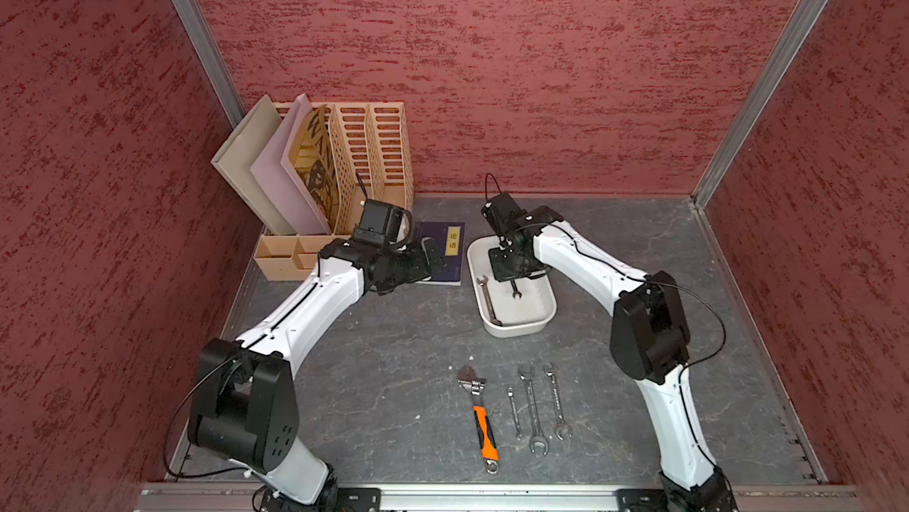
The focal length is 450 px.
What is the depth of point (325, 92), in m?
1.02
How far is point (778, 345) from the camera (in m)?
0.97
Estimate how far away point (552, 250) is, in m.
0.68
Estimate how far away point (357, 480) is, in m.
0.79
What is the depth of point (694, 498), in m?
0.64
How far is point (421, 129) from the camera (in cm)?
110.4
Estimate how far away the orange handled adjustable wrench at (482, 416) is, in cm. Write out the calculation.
Opposite edges: (466, 364), (499, 467)
True size ≈ 20.4 cm
Size in pixels = sqrt((499 - 466)^2 + (467 - 364)^2) = 108 px
Depth = focal length * true size / size in pixels = 450 * 20.4 / 108 = 85.0 cm
